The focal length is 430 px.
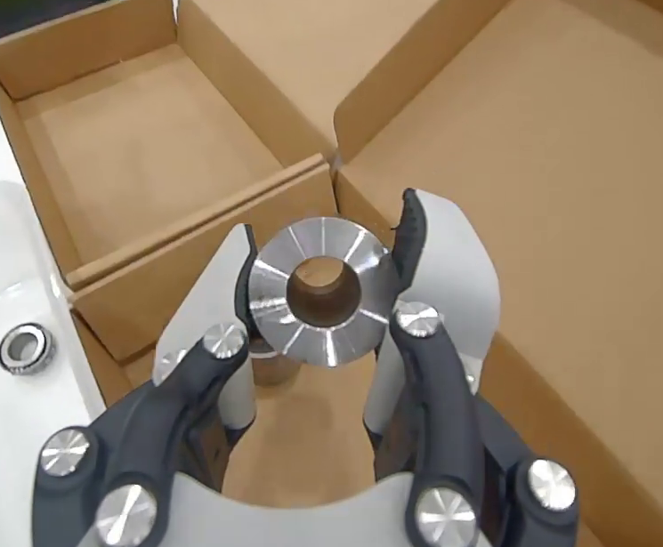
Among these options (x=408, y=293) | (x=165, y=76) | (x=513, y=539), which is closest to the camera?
(x=513, y=539)

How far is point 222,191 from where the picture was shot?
0.382 metres

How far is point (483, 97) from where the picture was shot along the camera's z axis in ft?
0.893

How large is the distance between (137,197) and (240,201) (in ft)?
0.449

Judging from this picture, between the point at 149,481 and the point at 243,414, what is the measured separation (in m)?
0.032

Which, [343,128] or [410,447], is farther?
[343,128]

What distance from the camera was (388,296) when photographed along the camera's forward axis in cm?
11.2

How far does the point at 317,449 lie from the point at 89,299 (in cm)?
17.7

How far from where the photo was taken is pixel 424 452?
70 millimetres

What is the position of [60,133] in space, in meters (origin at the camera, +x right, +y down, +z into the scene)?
(-0.280, -0.142, 0.407)

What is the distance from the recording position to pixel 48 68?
0.417 meters

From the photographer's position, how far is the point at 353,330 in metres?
0.111

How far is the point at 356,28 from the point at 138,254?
0.925 ft

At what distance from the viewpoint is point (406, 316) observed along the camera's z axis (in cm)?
8.9

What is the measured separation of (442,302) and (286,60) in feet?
1.140

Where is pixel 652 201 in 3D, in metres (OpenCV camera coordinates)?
(0.173, -0.038, 0.229)

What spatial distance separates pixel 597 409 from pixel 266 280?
0.212 m

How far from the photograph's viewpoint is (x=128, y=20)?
0.430 metres

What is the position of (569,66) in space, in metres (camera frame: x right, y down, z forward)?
(0.145, -0.126, 0.251)

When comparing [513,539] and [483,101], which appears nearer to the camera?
[513,539]

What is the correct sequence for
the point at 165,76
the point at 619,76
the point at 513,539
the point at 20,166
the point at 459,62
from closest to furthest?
the point at 513,539 < the point at 619,76 < the point at 459,62 < the point at 20,166 < the point at 165,76

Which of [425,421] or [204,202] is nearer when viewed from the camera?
[425,421]

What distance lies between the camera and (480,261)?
10.0 centimetres
